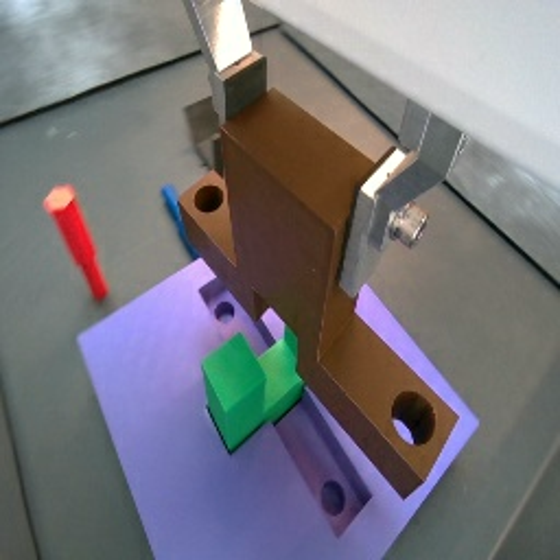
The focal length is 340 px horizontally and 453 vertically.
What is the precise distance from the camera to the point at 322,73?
596mm

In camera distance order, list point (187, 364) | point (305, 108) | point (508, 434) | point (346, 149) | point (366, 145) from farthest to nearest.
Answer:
point (305, 108) > point (366, 145) > point (508, 434) > point (187, 364) > point (346, 149)

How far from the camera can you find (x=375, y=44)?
0.07 m

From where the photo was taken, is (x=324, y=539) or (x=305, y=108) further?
(x=305, y=108)

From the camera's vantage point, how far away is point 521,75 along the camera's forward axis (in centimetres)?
5.4

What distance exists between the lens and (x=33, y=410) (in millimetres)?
300

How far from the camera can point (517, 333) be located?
368 millimetres

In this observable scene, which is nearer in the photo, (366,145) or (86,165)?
(86,165)

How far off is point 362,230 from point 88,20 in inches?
22.78

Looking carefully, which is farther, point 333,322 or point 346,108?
point 346,108

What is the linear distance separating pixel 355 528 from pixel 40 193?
0.45m

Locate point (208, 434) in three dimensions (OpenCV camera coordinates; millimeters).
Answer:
(-47, 82, 247)

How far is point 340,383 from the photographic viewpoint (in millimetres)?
172

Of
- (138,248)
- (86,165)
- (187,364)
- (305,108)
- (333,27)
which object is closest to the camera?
(333,27)

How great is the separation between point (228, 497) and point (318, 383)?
0.10 m

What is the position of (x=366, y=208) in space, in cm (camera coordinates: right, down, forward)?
(3.0, -1.8, 11.0)

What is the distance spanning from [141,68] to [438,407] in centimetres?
57.4

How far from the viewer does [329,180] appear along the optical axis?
0.426ft

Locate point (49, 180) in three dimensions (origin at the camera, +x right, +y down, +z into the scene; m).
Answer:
(-0.286, -0.098, 0.433)

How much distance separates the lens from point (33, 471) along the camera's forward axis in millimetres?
278

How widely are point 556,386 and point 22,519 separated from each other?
48.2 cm

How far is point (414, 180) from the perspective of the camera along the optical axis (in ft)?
0.32

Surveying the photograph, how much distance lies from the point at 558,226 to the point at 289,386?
1.225ft
